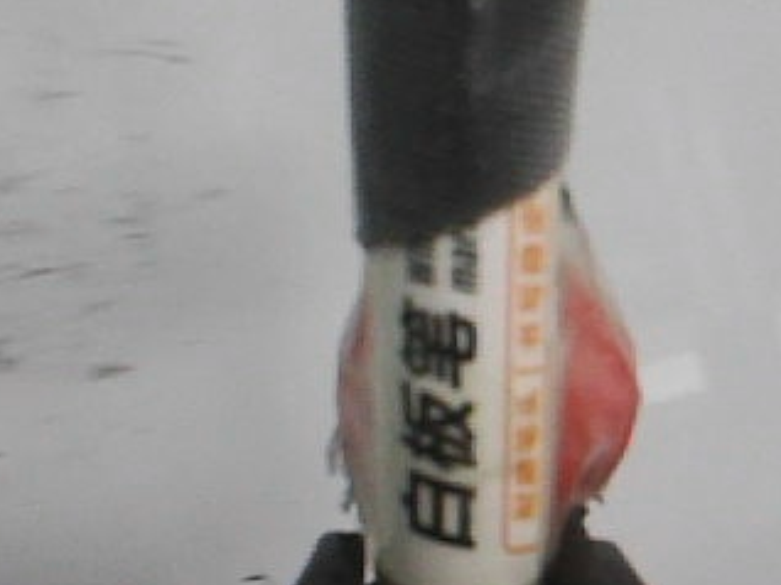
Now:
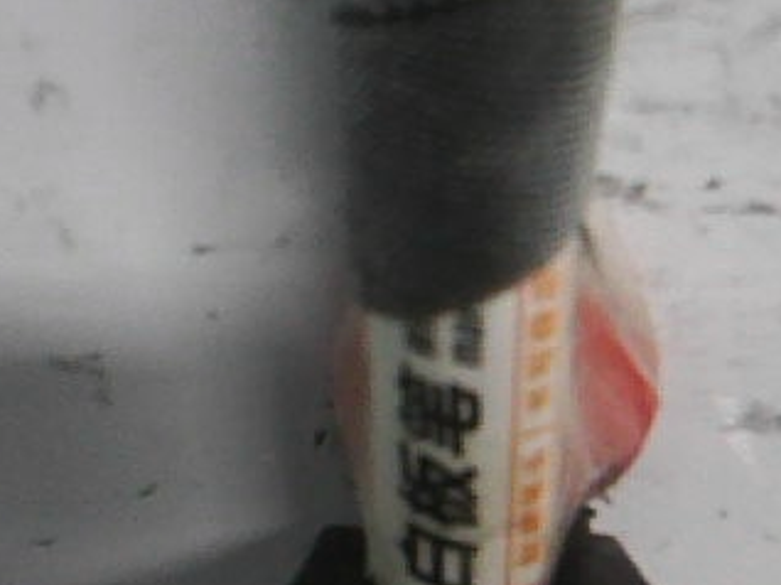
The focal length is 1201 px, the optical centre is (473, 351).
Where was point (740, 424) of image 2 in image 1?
[93, 375]
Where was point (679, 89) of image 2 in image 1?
out of view
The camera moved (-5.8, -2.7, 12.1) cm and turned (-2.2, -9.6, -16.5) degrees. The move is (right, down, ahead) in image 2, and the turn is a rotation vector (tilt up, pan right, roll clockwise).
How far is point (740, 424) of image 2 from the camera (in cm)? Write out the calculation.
In image 1: (93, 375)
Lens distortion: small
Corrected for the turn = (93, 375) rotated by (2.2, 9.6, 16.5) degrees = (317, 252)
Disparity in x = 317 - 740 = -423 px
Pixels from centre = 317 - 473 = -156 px
Depth = (focal length * move right - pixels from centre * move ahead) / disparity = (1201 * (-5.8) - (-156) * 12.1) / (-423) = (-6965.8 - (-1887.6)) / (-423) = -5078.2 / (-423) = 12.0 cm
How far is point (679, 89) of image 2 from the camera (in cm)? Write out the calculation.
In image 1: out of view, so can't triangulate
Estimated depth: about 10.1 cm
